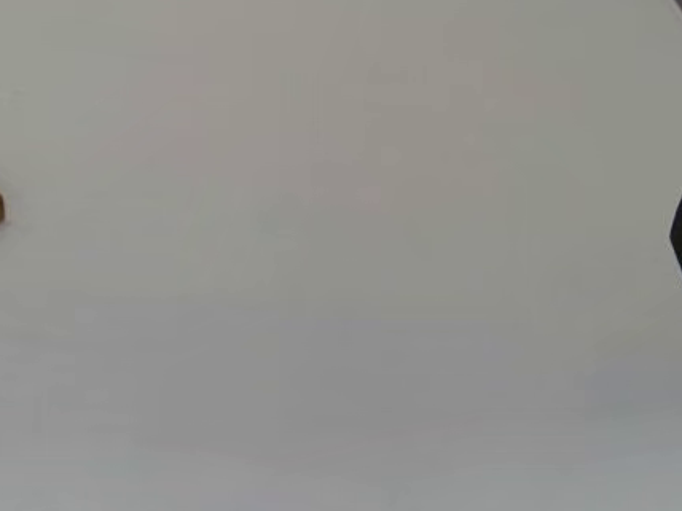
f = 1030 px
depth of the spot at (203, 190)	16.8 inches
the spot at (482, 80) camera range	20.7 inches
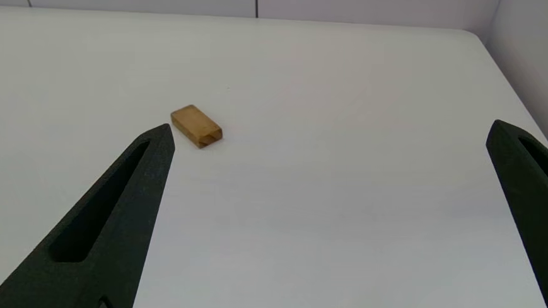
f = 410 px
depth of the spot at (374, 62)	21.5 inches
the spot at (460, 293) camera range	10.8 inches
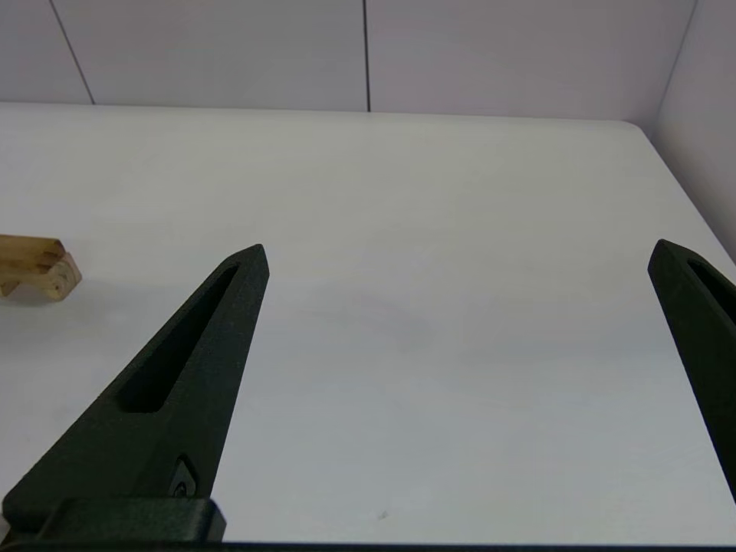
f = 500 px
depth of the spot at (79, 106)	28.4 inches
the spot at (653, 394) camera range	11.5 inches
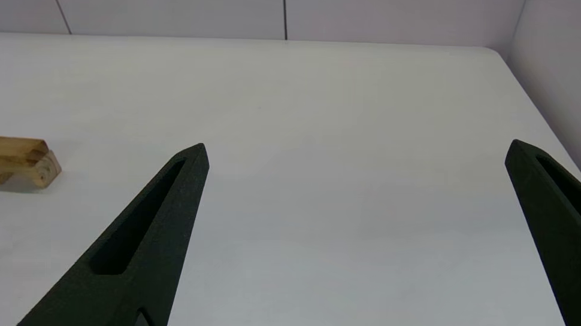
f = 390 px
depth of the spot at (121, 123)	18.9 inches
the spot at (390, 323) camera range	10.2 inches
